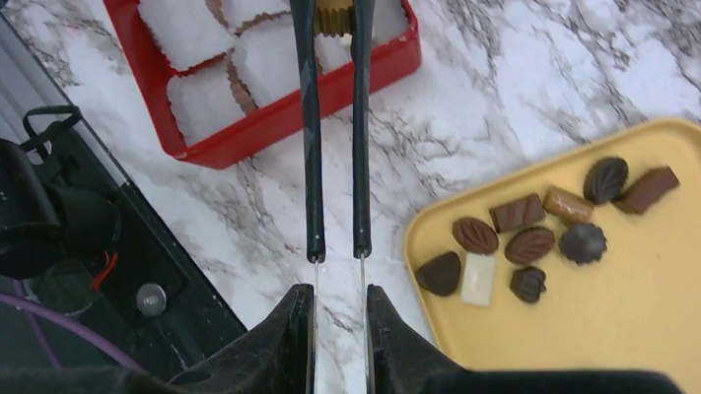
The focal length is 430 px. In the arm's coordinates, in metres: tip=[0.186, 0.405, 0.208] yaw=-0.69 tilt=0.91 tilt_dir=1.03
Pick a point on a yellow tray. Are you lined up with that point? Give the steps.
Yellow tray: at (663, 309)
Where the gripper would land if it went straight down: (397, 268)
Error right in the picture ≈ 0.187 m
Error up in the picture ≈ -0.030 m
Picture right, in the arm's axes = (cos(yaw), sin(yaw)) = (cos(-0.69), sin(-0.69)) = (0.771, -0.637)
Picture up, in the arm's axes = (-sin(yaw), cos(yaw)) = (0.637, 0.771)
Move = error right × picture right + error up × picture up = 0.187 × (0.771, -0.637) + (-0.030) × (0.637, 0.771) = (0.125, -0.142) m
Goal = tip + move = (0.186, 0.405) + (0.125, -0.142) = (0.311, 0.263) m
Distance to move = √(0.125² + (-0.142)²) = 0.189 m
Lined up (within 0.02 m)? 0.189 ≥ 0.02, so no
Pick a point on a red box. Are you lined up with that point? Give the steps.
Red box: at (271, 123)
Where the gripper would land if it went straight down: (397, 268)
Error right in the picture ≈ -0.086 m
Error up in the picture ≈ 0.108 m
Picture right, in the arm's axes = (cos(yaw), sin(yaw)) = (cos(-0.69), sin(-0.69)) = (0.771, -0.637)
Picture up, in the arm's axes = (-sin(yaw), cos(yaw)) = (0.637, 0.771)
Move = error right × picture right + error up × picture up = -0.086 × (0.771, -0.637) + 0.108 × (0.637, 0.771) = (0.002, 0.138) m
Goal = tip + move = (0.186, 0.405) + (0.002, 0.138) = (0.188, 0.543) m
Distance to move = √(0.002² + 0.138²) = 0.138 m
Lined up (within 0.02 m)? 0.138 ≥ 0.02, so no
